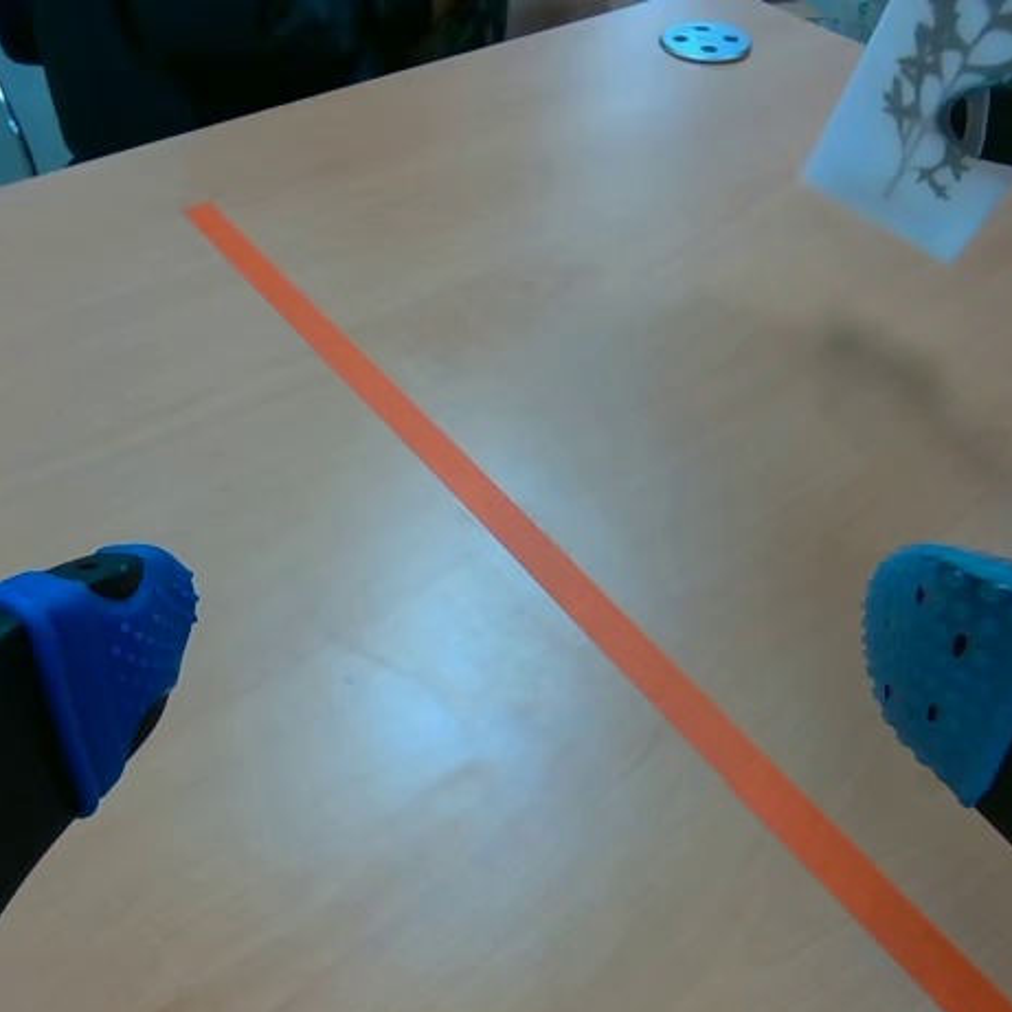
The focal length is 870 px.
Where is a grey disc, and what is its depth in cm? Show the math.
Location: (696, 42)
Opposite edges: (661, 41), (749, 41)
Span in pixels = 749 - 661 = 88 px
True span ≈ 7.7 cm
Depth = focal length · true span / span in pixels = 870 · 7.7 / 88 = 76.1 cm
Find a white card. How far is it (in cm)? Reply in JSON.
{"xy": [885, 163], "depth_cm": 41.5}
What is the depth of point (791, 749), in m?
0.32
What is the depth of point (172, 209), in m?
0.54
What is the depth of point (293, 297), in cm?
49.0
